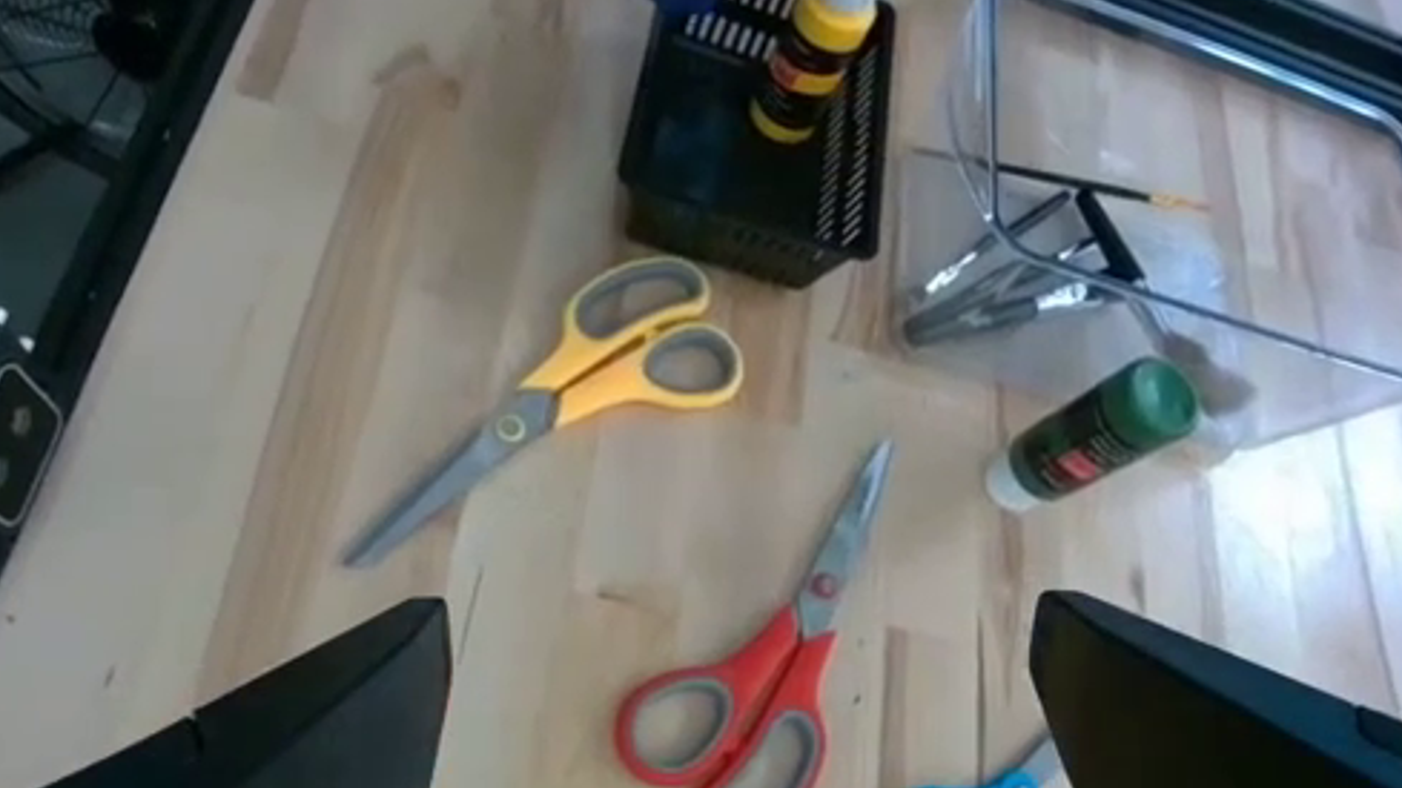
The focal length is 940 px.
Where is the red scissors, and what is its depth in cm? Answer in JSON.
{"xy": [761, 689], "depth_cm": 35.6}
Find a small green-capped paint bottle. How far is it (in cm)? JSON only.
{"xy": [1131, 416], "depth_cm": 33.9}
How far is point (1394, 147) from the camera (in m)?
0.615
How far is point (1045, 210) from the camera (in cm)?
49.1
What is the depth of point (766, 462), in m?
0.398
